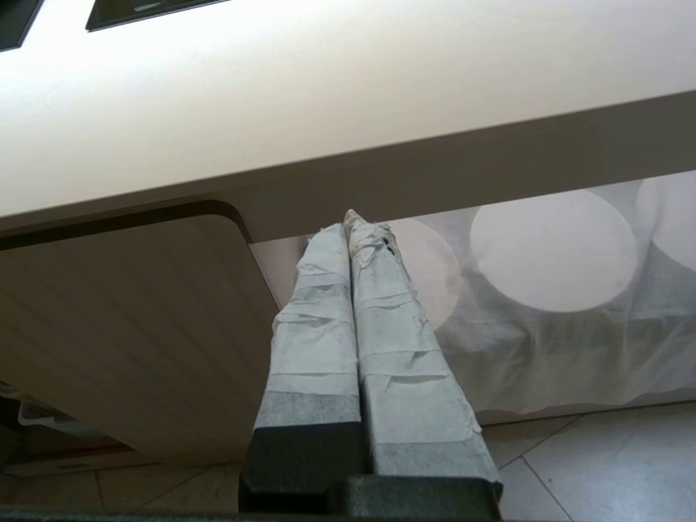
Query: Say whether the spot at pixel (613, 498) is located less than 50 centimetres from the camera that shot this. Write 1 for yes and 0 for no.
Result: 0
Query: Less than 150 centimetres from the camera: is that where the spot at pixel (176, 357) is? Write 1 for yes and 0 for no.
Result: 1
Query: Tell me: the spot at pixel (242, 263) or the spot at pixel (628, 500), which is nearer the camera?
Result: The spot at pixel (242, 263).
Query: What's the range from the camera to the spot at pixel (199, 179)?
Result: About 35.5 centimetres.
